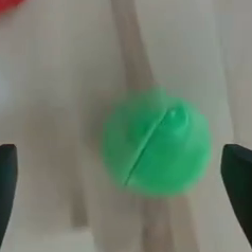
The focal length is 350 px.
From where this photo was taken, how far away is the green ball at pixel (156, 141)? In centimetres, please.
15.5

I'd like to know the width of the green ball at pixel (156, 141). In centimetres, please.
5.5

